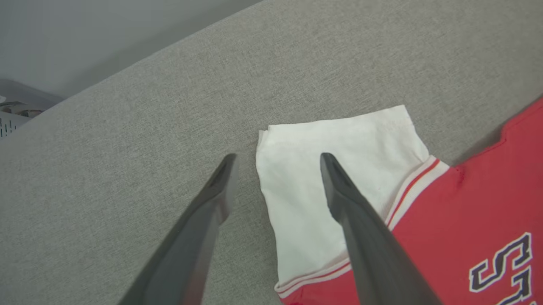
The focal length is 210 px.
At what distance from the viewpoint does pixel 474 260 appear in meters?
0.159

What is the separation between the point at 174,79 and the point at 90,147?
0.099 meters

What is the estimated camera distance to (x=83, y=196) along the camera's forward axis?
178 mm

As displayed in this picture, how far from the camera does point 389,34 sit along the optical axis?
0.637 ft

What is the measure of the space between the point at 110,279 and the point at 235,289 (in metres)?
0.106

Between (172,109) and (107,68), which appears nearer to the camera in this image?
(172,109)

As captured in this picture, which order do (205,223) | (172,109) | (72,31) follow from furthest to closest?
(72,31) > (172,109) > (205,223)

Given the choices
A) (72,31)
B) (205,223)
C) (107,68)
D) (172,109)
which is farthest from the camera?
(107,68)

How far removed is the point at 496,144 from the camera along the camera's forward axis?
16.4 centimetres

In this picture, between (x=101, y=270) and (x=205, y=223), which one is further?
(x=101, y=270)

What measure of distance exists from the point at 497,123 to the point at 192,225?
25.6 cm

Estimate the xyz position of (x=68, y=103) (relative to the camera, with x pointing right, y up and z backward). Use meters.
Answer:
(-0.207, 0.043, -0.204)

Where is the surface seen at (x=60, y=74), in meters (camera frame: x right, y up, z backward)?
(-0.420, 0.142, -0.393)

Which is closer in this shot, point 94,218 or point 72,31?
point 94,218

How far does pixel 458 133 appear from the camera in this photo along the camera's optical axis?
174mm

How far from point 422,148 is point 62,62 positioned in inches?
22.74

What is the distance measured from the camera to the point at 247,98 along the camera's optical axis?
0.613 ft

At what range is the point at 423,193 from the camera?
16.4cm

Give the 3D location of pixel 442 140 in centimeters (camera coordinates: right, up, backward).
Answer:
(14.7, 0.5, -17.3)

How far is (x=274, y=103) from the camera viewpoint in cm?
18.4

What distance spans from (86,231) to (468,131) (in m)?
0.343

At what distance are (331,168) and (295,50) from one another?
5.64 inches

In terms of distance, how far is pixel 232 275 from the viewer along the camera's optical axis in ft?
0.532
